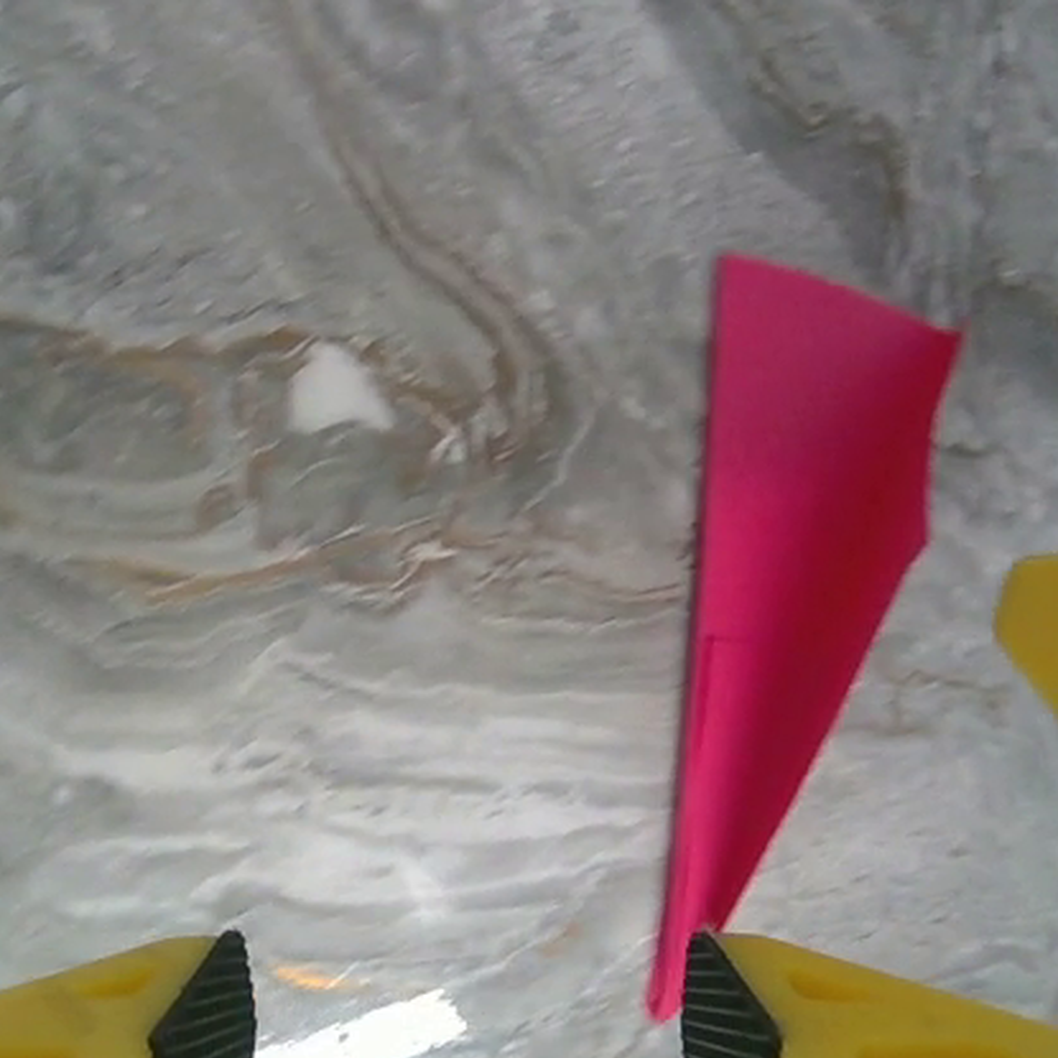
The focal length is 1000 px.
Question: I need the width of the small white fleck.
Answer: 0.018 m

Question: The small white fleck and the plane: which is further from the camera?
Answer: the plane

